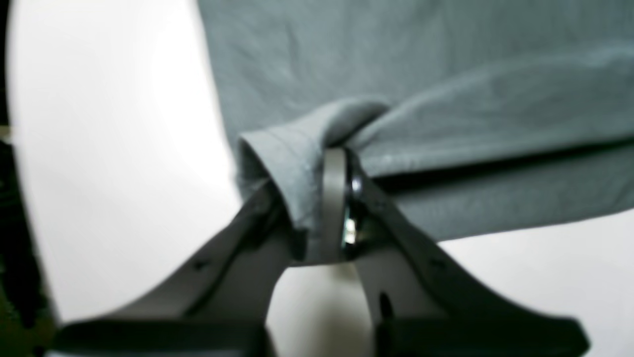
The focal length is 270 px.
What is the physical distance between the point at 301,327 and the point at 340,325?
0.095ft

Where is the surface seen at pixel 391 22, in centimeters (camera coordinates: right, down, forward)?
(4.6, -10.6, 17.8)

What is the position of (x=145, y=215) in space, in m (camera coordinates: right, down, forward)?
(-0.138, 0.027, 0.210)

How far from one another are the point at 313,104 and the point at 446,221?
118 mm

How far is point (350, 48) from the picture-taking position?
0.183 metres

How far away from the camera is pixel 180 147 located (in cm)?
20.2

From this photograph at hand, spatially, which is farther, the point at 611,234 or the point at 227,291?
the point at 611,234

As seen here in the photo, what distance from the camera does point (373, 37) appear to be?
181mm

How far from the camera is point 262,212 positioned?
8.6cm

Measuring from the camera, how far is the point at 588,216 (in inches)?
6.49

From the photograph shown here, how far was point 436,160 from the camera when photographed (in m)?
0.162

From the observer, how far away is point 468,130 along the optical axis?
0.535 feet

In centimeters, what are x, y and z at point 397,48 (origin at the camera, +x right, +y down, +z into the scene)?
(5.0, -8.8, 17.8)

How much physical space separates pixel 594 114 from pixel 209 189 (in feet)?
0.827

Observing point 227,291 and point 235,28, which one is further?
point 235,28

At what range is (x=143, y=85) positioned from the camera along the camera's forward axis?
205mm

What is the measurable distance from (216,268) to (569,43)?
23.3 cm

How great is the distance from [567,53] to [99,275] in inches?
14.76

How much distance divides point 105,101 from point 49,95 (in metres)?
0.057

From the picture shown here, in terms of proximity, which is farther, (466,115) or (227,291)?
(466,115)

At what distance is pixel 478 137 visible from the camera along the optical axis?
0.162 meters
